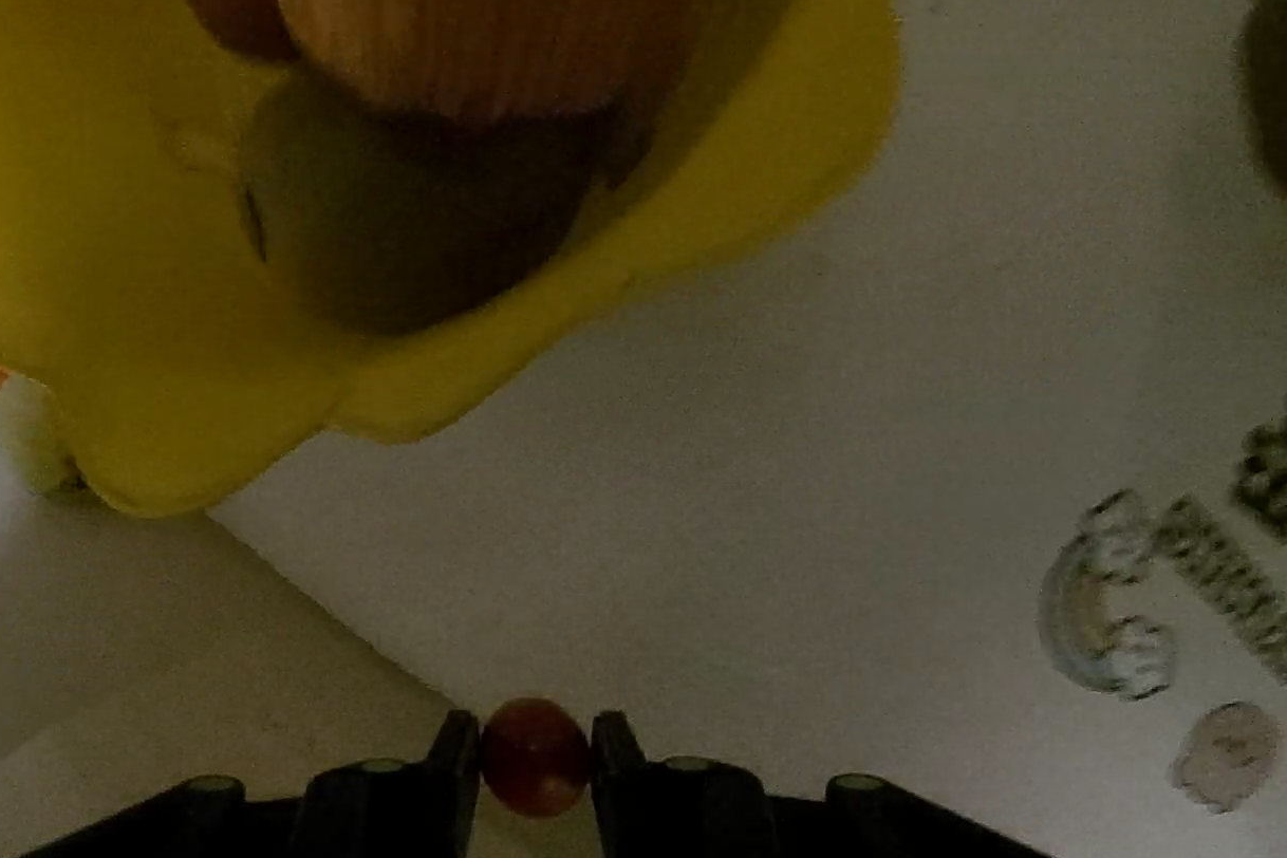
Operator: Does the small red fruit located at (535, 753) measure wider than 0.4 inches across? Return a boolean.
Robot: true
